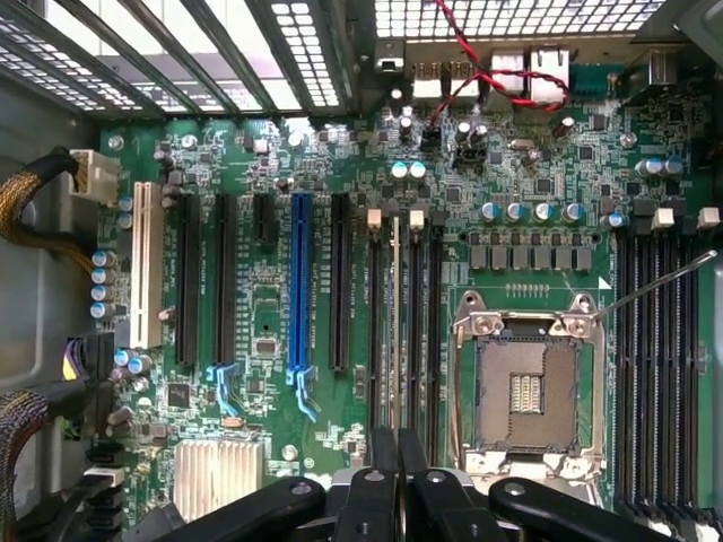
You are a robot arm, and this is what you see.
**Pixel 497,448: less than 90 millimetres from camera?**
No

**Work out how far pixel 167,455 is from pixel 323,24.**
224 millimetres or so.

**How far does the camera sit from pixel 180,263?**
The camera is 231 millimetres from pixel 180,263.

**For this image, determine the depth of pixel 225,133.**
Close to 241 millimetres.

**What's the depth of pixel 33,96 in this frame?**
That's 208 millimetres.

